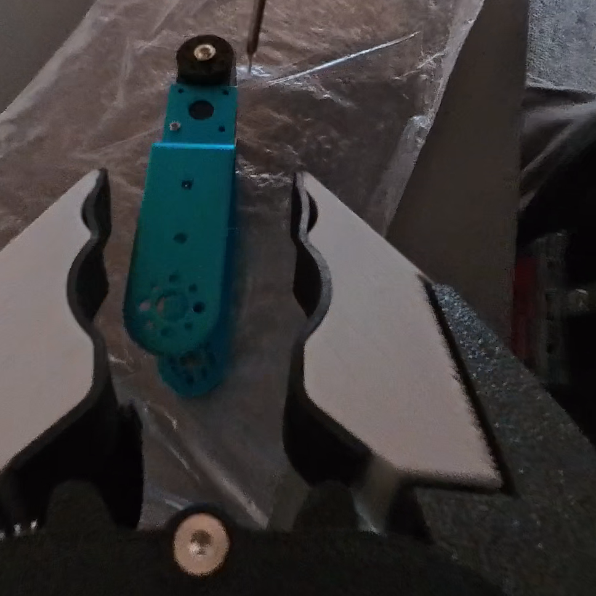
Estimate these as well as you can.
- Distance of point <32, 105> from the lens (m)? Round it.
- 0.20 m
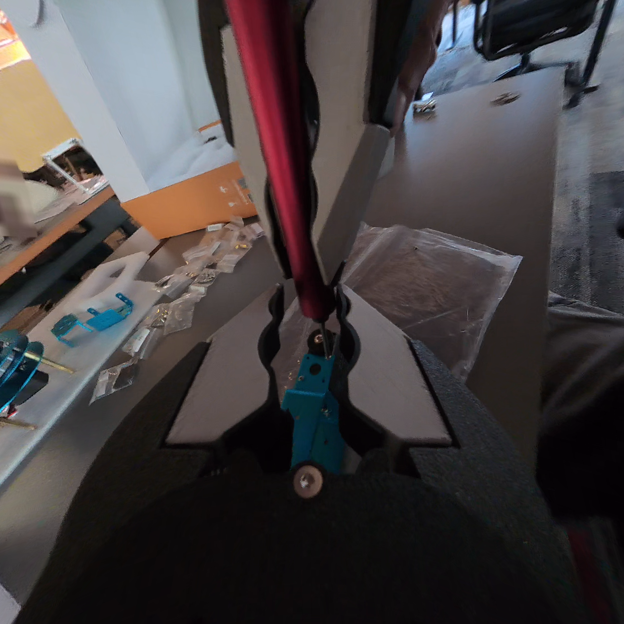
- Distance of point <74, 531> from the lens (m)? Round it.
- 0.05 m
